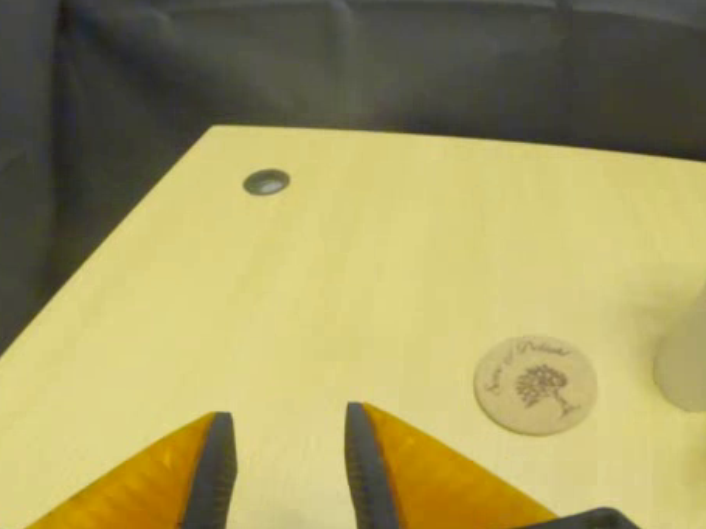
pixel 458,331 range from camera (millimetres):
435
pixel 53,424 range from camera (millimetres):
334
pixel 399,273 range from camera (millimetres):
497
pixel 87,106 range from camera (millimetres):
823
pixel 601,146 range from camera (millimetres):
687
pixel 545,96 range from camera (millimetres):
659
